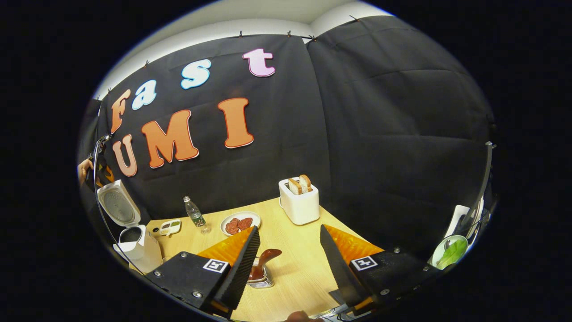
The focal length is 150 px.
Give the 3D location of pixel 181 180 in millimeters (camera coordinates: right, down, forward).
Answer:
(-617, 106, 665)

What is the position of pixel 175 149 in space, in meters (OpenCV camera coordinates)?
(-0.626, -0.094, 0.616)

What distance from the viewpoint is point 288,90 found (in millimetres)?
762

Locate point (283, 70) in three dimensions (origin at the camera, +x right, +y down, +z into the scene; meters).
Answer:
(-0.023, -0.667, 0.724)

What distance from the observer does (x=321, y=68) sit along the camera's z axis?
728 mm

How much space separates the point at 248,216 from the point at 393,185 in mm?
741

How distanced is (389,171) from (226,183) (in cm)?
86.8

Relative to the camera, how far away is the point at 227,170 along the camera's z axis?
74.9 cm

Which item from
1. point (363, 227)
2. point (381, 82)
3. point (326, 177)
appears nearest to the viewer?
point (381, 82)

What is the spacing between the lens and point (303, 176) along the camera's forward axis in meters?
0.57

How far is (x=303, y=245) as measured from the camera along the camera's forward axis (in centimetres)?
42.6

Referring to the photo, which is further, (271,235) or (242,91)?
(242,91)

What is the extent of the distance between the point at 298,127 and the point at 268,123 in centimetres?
18.3

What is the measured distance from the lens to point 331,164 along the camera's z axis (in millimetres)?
890

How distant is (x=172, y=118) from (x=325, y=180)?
1077mm

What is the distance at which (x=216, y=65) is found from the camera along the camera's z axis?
583mm

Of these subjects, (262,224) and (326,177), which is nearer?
(262,224)

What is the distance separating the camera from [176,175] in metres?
0.65

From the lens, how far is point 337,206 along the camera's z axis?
0.91 m

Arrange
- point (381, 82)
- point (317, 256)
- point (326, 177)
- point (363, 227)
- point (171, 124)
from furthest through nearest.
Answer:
point (326, 177), point (363, 227), point (171, 124), point (381, 82), point (317, 256)

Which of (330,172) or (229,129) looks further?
(330,172)

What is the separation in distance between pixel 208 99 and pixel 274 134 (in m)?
0.46

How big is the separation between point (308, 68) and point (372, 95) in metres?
0.51
